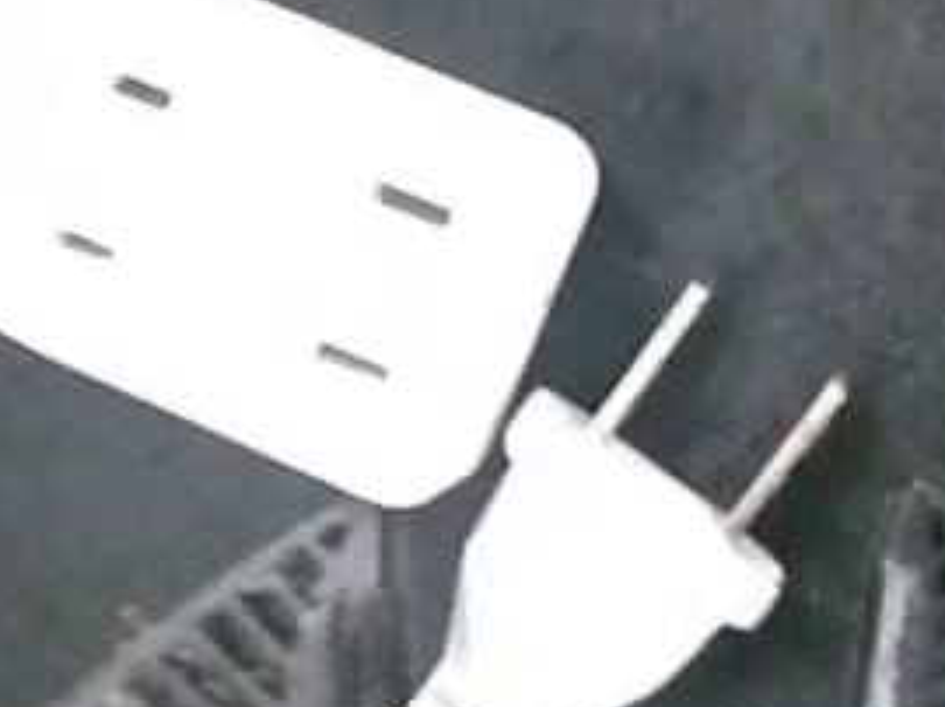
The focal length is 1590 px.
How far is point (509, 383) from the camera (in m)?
0.123
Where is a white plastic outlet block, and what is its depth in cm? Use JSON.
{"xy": [295, 239], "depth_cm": 12.1}
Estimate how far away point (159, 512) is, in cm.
13.4
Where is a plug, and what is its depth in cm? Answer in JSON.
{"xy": [600, 575], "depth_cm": 12.0}
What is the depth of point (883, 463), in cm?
12.4
